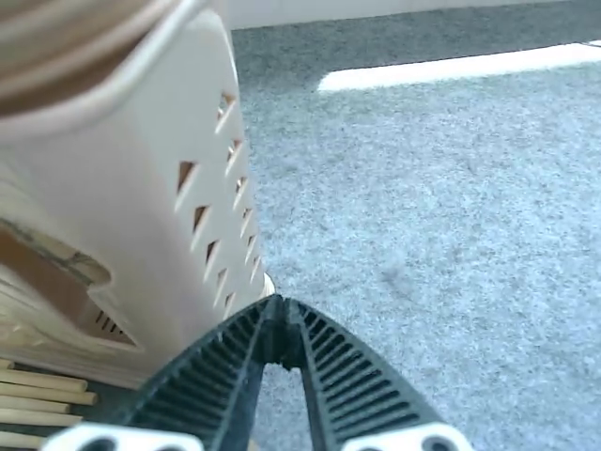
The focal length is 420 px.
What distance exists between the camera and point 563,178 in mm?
275

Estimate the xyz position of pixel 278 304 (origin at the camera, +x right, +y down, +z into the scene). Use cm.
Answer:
(-0.9, 2.1, 11.4)

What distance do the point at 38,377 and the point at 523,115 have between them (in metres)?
0.342

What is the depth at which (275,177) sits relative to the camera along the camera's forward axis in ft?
0.904

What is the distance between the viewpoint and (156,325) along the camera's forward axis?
0.129 meters

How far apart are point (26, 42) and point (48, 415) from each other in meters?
0.170

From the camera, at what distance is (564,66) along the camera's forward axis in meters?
0.362

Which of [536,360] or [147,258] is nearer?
[147,258]

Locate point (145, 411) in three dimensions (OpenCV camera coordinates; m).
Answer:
(-0.029, 0.032, 0.074)

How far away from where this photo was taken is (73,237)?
87 mm

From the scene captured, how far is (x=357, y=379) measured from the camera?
86 millimetres

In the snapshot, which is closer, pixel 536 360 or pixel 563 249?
pixel 536 360

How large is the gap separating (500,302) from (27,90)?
21.3cm

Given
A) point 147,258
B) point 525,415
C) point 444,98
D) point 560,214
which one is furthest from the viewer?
point 444,98

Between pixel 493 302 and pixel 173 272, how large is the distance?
0.551ft

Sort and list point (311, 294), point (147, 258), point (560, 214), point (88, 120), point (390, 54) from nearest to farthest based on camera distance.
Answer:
point (88, 120), point (147, 258), point (311, 294), point (560, 214), point (390, 54)

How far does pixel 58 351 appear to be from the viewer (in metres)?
0.178

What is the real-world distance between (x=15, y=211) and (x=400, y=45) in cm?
37.0

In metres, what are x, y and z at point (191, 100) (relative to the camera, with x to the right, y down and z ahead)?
(-0.025, -0.027, 0.089)

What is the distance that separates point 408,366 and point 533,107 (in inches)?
9.37

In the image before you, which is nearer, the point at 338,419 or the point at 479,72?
the point at 338,419

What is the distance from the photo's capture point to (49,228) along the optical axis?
84 mm

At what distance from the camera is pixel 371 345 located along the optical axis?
20.1cm
